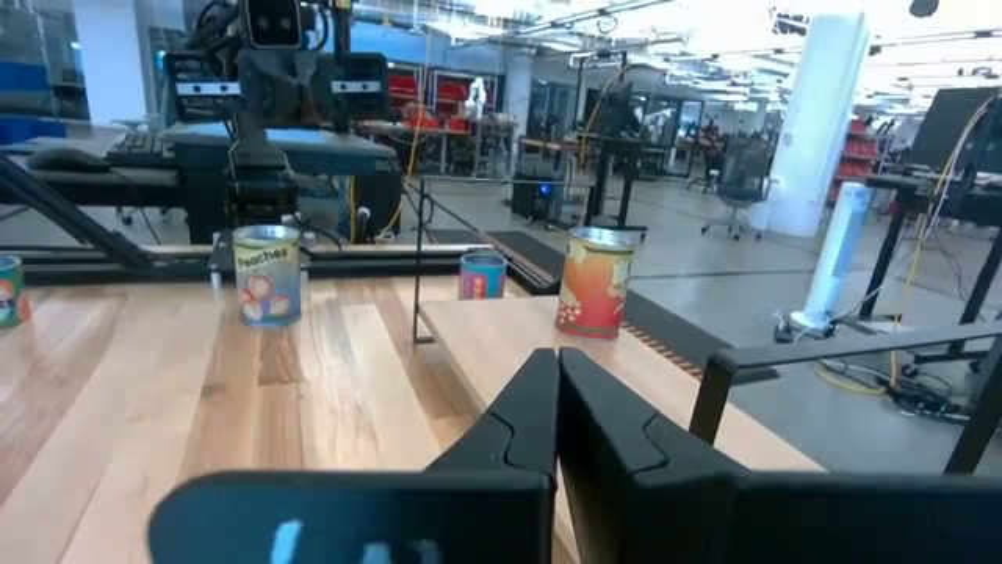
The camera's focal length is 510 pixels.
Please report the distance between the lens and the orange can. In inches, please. 18.9 inches
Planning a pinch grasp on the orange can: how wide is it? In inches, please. 2.5 inches
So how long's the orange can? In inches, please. 4.1 inches
